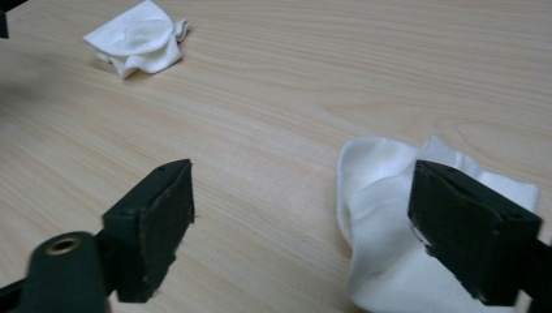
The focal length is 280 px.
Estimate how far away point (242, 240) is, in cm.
16.0
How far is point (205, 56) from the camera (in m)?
0.27
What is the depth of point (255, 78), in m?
0.24
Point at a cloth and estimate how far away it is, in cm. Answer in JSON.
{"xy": [133, 42], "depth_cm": 27.0}
